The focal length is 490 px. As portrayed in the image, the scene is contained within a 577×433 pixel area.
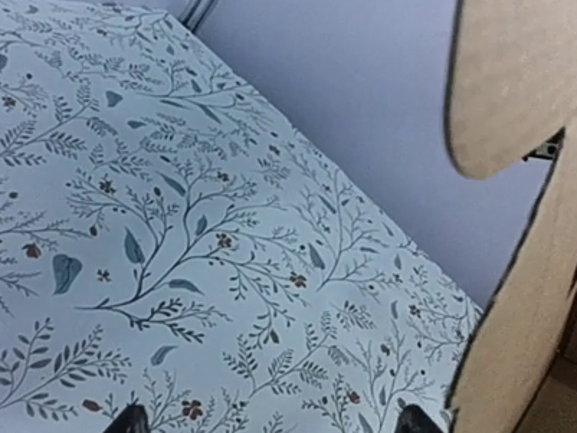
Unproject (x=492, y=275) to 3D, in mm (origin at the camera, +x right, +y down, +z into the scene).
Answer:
(295, 88, 667)

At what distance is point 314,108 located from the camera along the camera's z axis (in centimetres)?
72.4

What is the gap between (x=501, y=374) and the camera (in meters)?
0.106

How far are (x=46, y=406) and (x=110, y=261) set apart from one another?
118 mm

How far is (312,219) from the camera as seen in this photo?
0.524m

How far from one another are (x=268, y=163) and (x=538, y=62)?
0.491 meters

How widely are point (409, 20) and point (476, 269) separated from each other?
366 millimetres

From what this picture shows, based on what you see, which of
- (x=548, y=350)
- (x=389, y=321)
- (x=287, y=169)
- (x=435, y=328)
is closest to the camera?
(x=548, y=350)

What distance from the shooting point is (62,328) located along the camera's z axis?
10.07 inches

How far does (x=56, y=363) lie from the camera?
23.9 cm

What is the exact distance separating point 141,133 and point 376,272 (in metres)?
0.284

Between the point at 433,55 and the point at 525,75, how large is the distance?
619mm

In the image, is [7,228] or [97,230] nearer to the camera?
[7,228]

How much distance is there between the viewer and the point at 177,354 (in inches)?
11.66

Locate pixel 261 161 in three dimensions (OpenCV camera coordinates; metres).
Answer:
(-0.031, -0.061, 0.545)

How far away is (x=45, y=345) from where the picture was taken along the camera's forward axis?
9.48 inches

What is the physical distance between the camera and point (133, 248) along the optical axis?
0.336 m

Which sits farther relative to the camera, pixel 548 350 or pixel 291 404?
pixel 291 404

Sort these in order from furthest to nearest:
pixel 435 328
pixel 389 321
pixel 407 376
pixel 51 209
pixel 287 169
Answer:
pixel 287 169 → pixel 435 328 → pixel 389 321 → pixel 407 376 → pixel 51 209

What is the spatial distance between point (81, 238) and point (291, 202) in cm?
25.7

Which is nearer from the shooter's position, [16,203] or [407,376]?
[16,203]

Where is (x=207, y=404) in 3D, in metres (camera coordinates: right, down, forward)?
(-0.048, 0.116, 0.282)

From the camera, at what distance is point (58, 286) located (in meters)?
0.273
